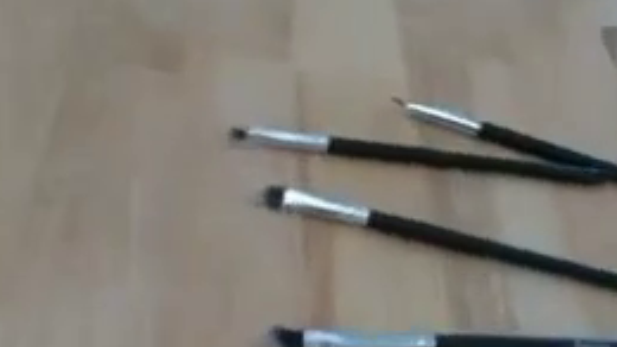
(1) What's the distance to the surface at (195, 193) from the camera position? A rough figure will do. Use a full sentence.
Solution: The surface at (195, 193) appears at a camera distance of 28 cm.
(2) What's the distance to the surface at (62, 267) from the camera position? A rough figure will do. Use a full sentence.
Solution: The surface at (62, 267) appears at a camera distance of 25 cm.
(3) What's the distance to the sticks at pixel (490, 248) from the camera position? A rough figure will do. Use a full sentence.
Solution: The sticks at pixel (490, 248) appears at a camera distance of 28 cm.
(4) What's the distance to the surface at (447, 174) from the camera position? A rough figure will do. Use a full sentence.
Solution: The surface at (447, 174) appears at a camera distance of 31 cm.
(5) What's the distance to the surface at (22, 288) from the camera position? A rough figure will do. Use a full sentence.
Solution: The surface at (22, 288) appears at a camera distance of 24 cm.
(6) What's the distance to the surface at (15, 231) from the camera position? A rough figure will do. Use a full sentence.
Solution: The surface at (15, 231) appears at a camera distance of 25 cm.
